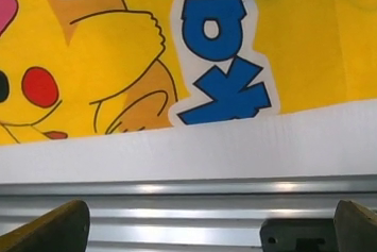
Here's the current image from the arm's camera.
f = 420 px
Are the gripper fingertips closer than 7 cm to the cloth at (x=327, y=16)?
No
